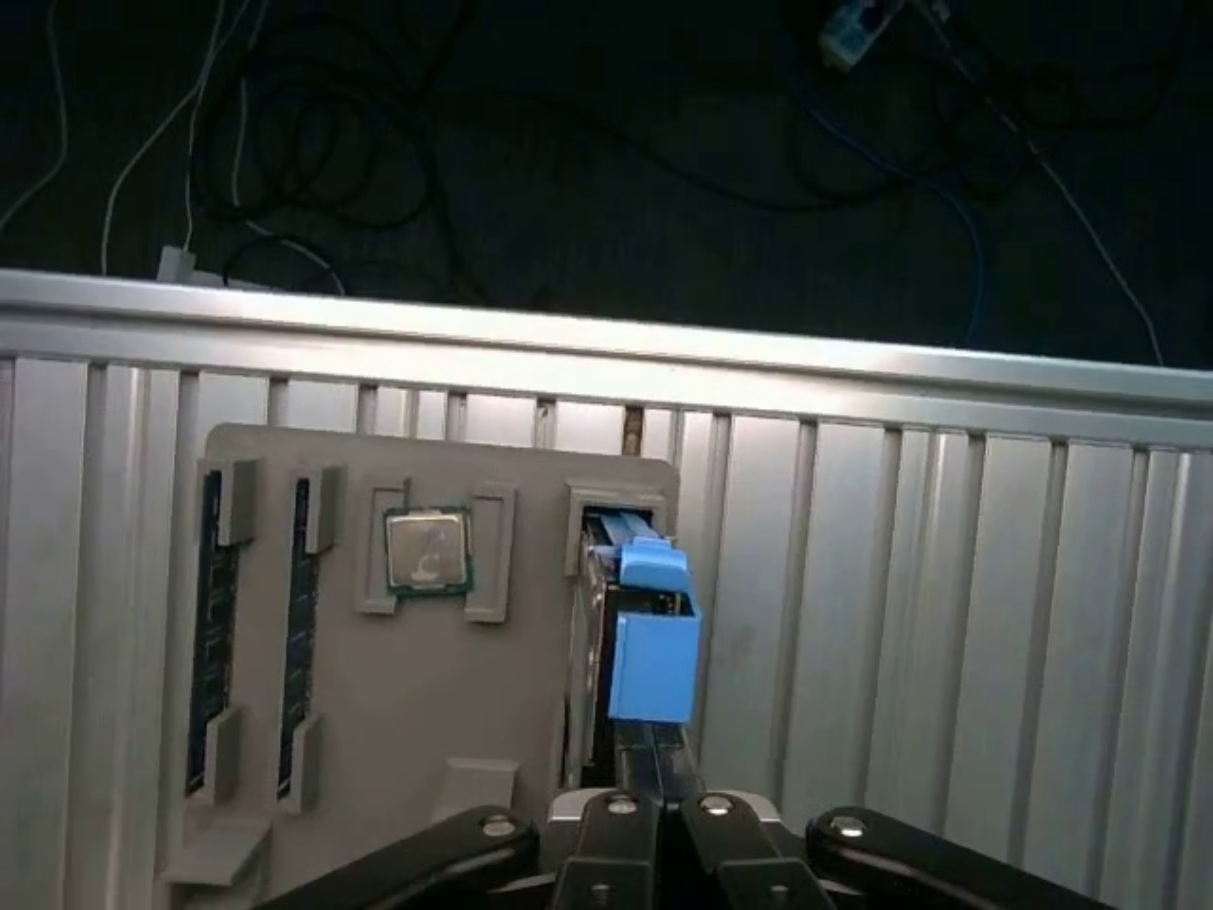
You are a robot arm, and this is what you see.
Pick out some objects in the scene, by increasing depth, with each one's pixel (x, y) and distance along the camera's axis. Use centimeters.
silver CPU chip: [427, 548]; 31.8 cm
black cable: [328, 110]; 112.2 cm
black cable: [563, 109]; 112.4 cm
black cable: [969, 141]; 115.4 cm

